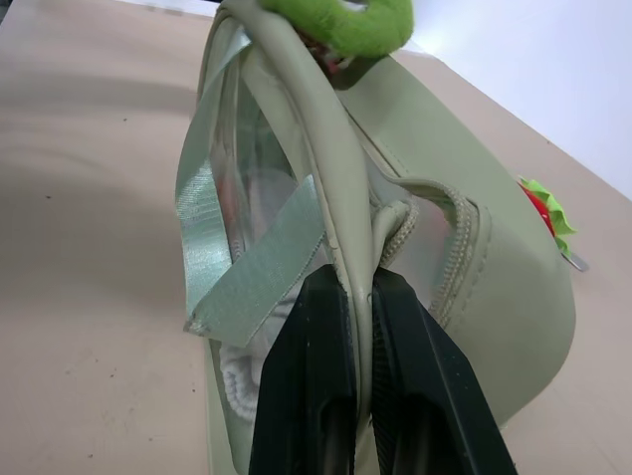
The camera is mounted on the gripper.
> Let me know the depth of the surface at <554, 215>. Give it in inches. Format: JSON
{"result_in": 14.4}
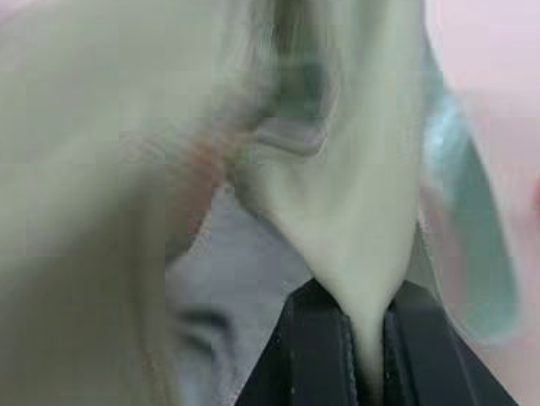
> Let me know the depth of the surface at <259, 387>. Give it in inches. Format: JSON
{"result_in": 2.6}
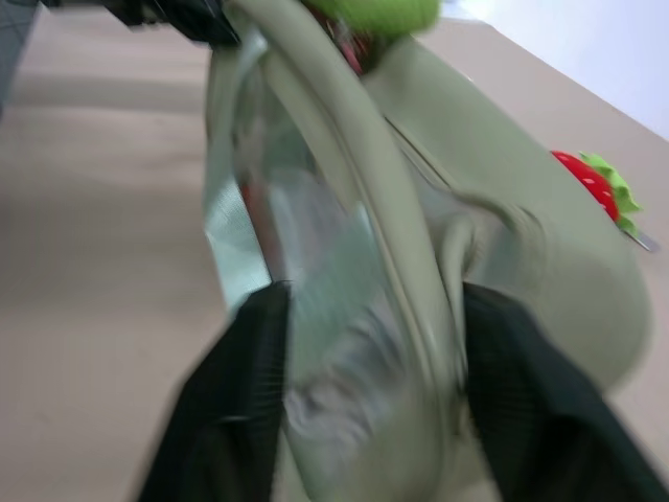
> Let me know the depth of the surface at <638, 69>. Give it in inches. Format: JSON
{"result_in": 22.6}
